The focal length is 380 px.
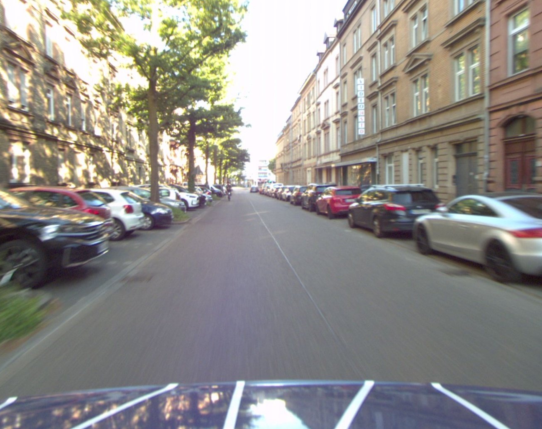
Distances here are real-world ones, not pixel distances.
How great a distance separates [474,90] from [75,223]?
16257mm

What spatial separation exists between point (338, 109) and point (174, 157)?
31808 mm

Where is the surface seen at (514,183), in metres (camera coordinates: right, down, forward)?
(8.76, -1.15, 14.54)

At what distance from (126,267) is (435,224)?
640 cm

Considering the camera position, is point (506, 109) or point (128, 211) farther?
point (506, 109)

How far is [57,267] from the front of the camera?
5337 mm

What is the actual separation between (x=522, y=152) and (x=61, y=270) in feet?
47.6

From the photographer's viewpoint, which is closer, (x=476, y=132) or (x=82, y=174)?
(x=476, y=132)

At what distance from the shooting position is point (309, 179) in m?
53.4

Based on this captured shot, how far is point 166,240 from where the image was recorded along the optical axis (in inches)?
451

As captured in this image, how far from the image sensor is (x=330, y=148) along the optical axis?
3940 centimetres

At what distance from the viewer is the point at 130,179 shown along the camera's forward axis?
3504 cm

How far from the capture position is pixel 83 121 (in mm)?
24996

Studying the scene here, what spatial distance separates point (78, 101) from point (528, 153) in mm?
24130

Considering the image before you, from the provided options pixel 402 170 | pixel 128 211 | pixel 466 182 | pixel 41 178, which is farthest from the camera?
pixel 402 170

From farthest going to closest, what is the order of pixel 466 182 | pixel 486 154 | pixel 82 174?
pixel 82 174 → pixel 466 182 → pixel 486 154

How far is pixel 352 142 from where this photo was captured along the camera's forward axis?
106ft

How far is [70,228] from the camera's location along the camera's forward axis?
19.1 feet

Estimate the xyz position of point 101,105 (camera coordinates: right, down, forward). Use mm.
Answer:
(-12980, -8305, 27588)

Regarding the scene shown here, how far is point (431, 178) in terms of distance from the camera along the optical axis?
63.8 feet

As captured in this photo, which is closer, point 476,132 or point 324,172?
point 476,132

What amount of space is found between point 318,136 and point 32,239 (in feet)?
141

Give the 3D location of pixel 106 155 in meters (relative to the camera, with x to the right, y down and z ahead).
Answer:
(-12.81, -4.60, 28.29)
